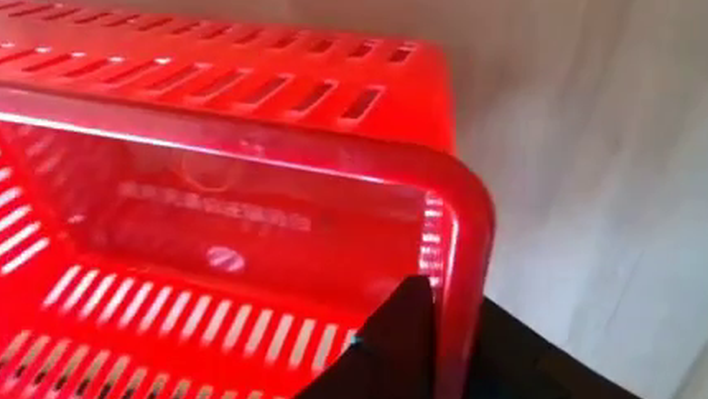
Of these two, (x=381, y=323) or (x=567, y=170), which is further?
(x=567, y=170)

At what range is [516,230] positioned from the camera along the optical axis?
0.472 ft

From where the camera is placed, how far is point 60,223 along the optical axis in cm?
16.9

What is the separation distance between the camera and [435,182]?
6.3cm

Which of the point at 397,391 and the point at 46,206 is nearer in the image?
the point at 397,391

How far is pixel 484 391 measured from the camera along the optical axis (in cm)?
7.0

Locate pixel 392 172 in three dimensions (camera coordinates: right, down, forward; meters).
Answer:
(0.005, -0.003, 0.064)

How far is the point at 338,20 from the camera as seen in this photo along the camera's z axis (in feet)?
0.400

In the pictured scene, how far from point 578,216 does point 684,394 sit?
8.4 centimetres

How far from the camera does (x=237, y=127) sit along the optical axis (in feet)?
0.217

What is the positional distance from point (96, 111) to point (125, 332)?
10.4cm

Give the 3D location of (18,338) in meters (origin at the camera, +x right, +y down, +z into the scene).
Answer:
(-0.094, 0.039, 0.155)

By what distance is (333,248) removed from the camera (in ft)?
0.491

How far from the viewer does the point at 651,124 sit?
11.7 centimetres

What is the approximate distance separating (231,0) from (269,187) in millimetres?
47

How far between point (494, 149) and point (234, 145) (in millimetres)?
82

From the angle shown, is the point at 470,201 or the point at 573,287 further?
the point at 573,287

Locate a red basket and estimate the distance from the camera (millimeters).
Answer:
[162,188], 154 millimeters
